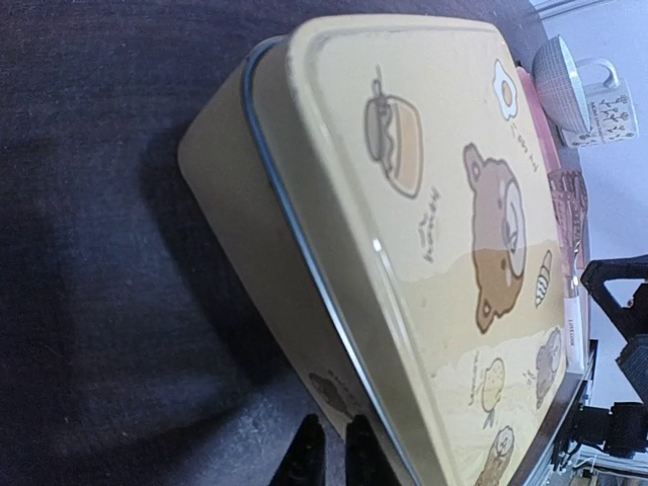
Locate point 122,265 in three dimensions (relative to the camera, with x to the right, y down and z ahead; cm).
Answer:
(-5.8, 0.3, 8.2)

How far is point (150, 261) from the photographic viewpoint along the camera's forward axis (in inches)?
3.43

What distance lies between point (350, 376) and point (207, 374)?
4.6 centimetres

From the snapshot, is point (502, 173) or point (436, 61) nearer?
point (436, 61)

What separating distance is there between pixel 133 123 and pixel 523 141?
0.134 meters

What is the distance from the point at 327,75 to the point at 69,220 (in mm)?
75

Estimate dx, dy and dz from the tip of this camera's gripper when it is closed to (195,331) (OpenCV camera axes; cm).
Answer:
(-4.2, -3.0, 0.1)

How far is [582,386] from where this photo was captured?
1.554 feet

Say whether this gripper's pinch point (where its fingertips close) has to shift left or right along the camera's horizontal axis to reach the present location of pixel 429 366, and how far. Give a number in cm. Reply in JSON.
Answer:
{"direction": "right", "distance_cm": 2.0}

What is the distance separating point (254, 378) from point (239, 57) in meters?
0.111

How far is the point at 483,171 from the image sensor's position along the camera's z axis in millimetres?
87

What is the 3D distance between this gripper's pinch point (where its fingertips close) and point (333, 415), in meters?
0.020

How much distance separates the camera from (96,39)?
73mm

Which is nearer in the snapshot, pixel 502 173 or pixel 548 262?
pixel 502 173

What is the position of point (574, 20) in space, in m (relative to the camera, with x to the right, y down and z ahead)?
(0.497, -0.477, 0.465)

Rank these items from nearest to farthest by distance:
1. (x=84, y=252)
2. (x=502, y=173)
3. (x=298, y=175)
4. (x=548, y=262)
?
(x=298, y=175), (x=84, y=252), (x=502, y=173), (x=548, y=262)

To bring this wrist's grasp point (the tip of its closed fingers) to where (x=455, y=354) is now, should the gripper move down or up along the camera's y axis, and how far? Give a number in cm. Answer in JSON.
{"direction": "up", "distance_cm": 2.8}

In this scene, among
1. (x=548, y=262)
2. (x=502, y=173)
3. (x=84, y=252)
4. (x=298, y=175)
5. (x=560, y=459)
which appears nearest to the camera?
(x=298, y=175)

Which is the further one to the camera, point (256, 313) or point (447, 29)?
point (256, 313)

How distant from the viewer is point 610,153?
0.491 meters

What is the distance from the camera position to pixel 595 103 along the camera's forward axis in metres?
0.329

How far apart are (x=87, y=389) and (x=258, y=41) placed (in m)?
0.129

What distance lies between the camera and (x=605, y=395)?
1.794 feet

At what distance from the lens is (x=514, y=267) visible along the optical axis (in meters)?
0.103

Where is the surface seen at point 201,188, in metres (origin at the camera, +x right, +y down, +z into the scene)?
(-0.035, -0.017, 0.087)

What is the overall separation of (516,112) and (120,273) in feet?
0.467

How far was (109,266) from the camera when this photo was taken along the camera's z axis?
79mm
